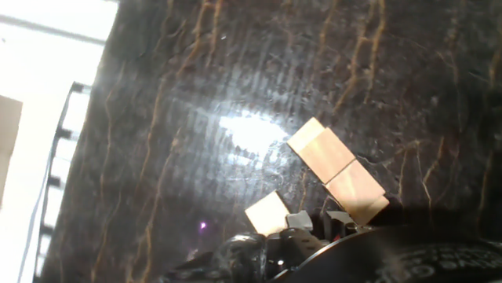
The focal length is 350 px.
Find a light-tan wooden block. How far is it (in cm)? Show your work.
Location: (326, 156)
Endpoints: (312, 140), (340, 171)
Apparent size = sqrt((340 - 312)^2 + (171 - 140)^2) = 42 px
Actual size ≈ 3.0 cm
Depth = focal length * actual size / apparent size = 350 * 3.0 / 42 = 25.0 cm
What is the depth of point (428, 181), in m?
0.303
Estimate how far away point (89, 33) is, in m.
0.342
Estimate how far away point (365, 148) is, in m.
0.310
